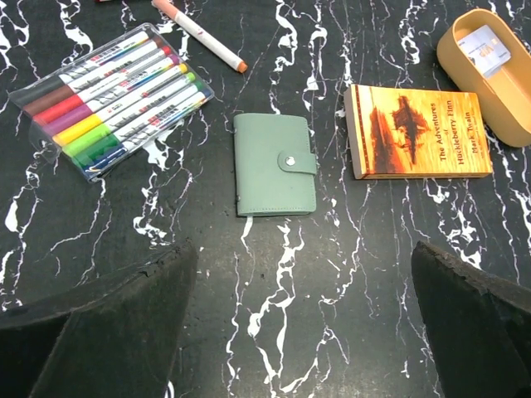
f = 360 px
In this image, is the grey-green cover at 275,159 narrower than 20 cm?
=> Yes
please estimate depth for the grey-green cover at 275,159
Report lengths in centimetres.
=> It's about 36 cm away.
